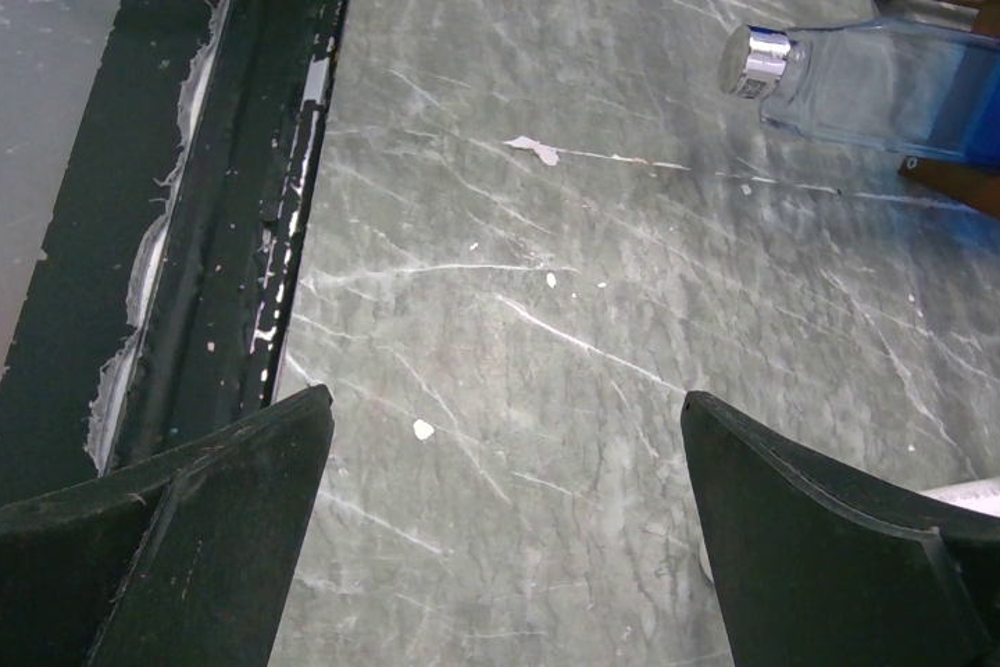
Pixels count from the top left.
**Question:** As the camera sees it, are both 'the gripper isn't right of the silver cap @ (754, 56)' and 'the silver cap @ (754, 56) isn't left of the gripper' true?
**Answer:** yes

**Question:** Which way, left or right, should you tell someone standing behind the camera and facing the same way to turn so the silver cap @ (754, 56) is straight ahead?
**Answer:** right

